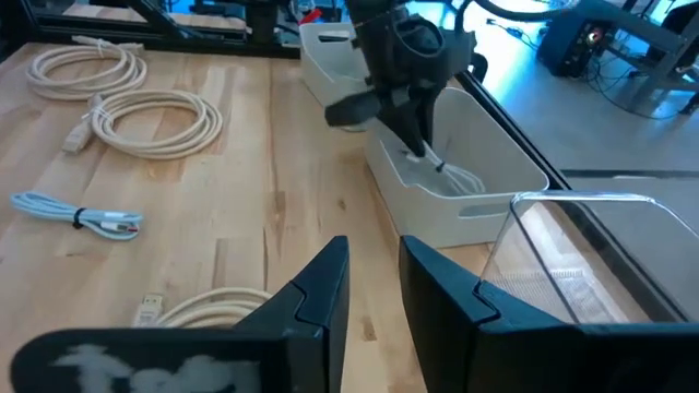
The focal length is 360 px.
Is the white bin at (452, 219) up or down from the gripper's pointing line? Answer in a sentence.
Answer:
Go down.
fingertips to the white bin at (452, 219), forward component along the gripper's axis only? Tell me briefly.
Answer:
The white bin at (452, 219): 19.9 centimeters.
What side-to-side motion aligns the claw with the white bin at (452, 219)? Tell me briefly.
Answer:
8.5 centimeters to the right.
